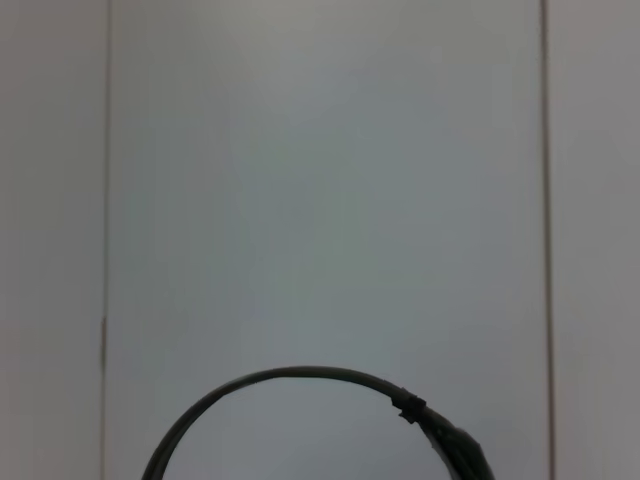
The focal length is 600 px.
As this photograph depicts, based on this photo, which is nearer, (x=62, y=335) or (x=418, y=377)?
(x=418, y=377)

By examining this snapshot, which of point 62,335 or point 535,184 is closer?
point 535,184

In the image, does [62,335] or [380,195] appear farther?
[62,335]

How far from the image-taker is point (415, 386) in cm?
42.9

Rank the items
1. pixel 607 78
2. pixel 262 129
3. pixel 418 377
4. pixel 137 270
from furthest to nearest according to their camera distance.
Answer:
pixel 137 270
pixel 262 129
pixel 418 377
pixel 607 78

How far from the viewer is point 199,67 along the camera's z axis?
51.7 cm

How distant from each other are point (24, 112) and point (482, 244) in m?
0.478

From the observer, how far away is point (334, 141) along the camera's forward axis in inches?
18.11

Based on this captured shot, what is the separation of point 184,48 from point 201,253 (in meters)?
0.178

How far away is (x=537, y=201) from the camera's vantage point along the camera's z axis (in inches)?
15.61

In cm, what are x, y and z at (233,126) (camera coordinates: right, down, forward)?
(-7.7, -9.5, 50.0)

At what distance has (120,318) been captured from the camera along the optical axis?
1.823 ft

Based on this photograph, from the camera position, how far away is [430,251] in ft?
1.398

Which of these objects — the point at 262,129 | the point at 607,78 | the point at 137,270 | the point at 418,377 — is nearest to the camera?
the point at 607,78

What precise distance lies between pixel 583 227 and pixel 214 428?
0.326 metres

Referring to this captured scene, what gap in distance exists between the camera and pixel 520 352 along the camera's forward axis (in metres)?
0.399

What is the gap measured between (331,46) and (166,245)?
0.220 m

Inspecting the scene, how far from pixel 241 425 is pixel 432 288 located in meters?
0.196

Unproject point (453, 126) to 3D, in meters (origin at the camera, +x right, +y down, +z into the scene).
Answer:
(0.088, -0.080, 0.421)

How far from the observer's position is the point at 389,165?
0.440 metres

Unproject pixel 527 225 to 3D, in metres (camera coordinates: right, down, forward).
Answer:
(0.132, -0.010, 0.399)

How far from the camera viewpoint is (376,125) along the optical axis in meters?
0.445

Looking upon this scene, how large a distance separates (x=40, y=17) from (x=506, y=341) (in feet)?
1.771
